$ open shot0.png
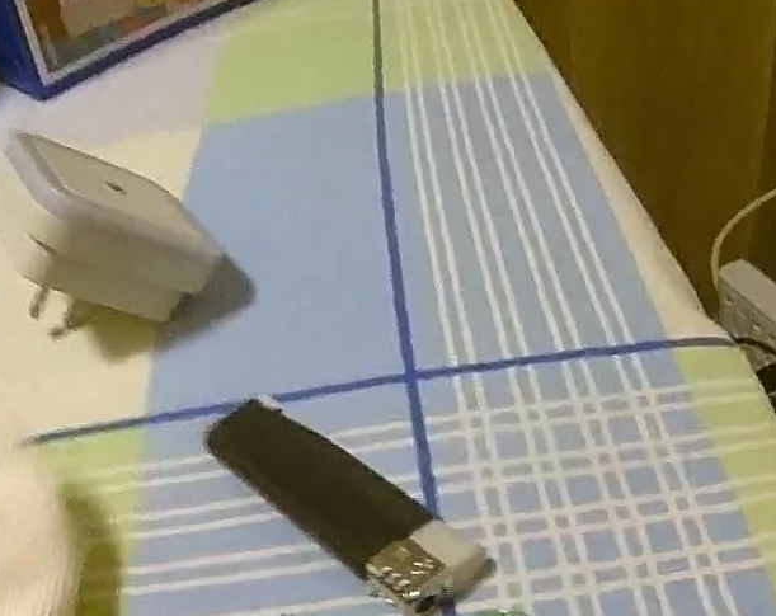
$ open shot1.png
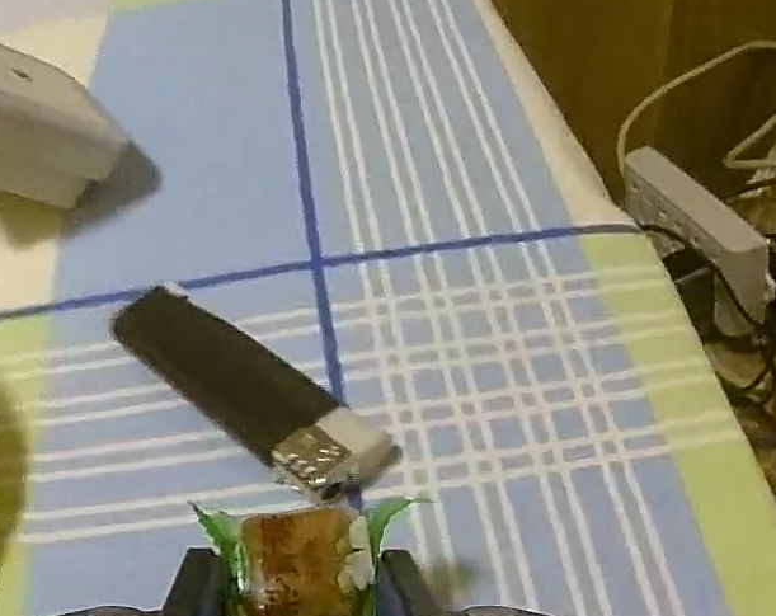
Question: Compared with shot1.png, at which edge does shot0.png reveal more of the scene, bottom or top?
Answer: Top

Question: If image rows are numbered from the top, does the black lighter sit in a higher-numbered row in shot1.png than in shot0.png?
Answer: No

